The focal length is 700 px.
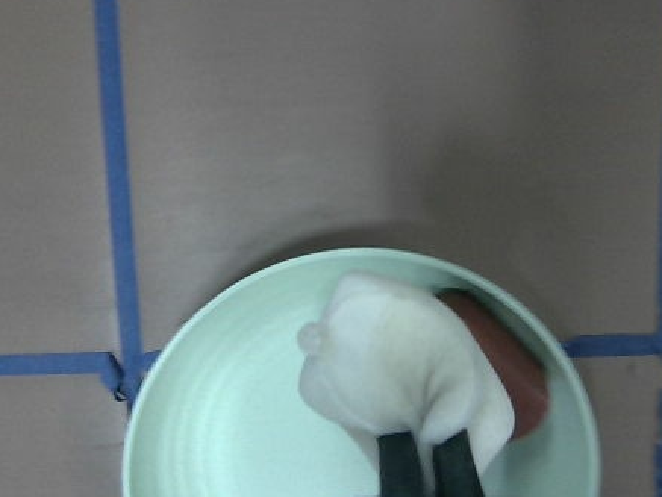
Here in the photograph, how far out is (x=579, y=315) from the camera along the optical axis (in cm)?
30.5

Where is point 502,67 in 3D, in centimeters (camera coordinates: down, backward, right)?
(-7.6, -28.9, 7.2)

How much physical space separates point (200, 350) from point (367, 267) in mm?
81

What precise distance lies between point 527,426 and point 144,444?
0.16m

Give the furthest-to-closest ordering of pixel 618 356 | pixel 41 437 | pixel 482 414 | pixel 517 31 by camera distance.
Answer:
pixel 41 437 > pixel 618 356 > pixel 517 31 > pixel 482 414

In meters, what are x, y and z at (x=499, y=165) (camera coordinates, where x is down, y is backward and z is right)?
(-0.035, -0.297, 0.072)

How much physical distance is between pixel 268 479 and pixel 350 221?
0.403 feet

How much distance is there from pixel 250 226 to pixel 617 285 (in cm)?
16.2

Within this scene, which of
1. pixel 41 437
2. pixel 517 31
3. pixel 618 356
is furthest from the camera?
pixel 41 437

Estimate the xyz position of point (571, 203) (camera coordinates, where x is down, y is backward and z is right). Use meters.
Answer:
(-0.019, -0.297, 0.103)

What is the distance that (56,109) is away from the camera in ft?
1.01

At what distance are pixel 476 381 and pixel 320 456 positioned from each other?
155 millimetres

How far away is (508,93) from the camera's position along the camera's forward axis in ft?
0.95

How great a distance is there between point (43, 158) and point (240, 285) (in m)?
0.11

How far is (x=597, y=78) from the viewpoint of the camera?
28.7 centimetres

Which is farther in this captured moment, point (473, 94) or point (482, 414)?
point (473, 94)

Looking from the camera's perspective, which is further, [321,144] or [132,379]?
[132,379]

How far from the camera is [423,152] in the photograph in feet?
0.98

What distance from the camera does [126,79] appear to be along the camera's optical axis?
11.92 inches

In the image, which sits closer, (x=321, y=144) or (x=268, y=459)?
(x=321, y=144)

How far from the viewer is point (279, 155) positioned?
0.996ft

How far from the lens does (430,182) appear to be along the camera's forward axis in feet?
0.99

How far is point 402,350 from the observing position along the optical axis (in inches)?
7.52
